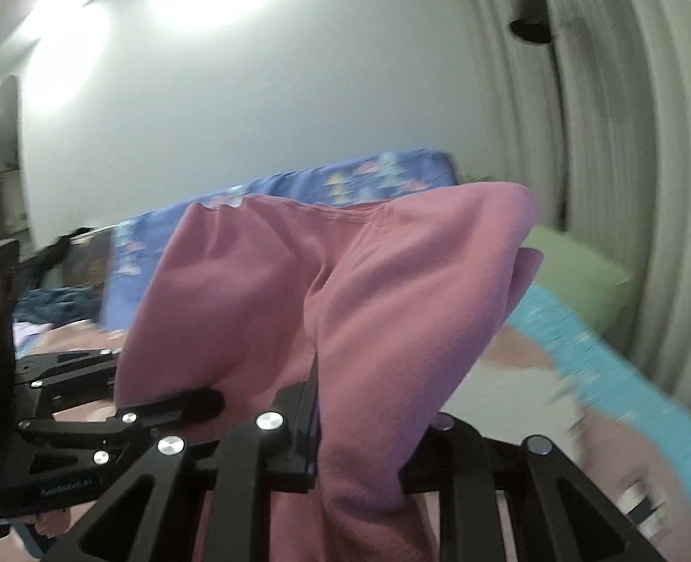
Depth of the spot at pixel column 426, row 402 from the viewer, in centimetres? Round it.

approximately 8 centimetres

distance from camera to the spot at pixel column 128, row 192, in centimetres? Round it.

approximately 127 centimetres

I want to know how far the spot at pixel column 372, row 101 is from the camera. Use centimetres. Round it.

approximately 122 centimetres

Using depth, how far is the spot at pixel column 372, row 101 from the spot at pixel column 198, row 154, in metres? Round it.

approximately 0.78 metres

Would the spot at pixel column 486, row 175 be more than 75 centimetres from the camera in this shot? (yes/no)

yes

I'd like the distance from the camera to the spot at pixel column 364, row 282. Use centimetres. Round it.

approximately 11 centimetres

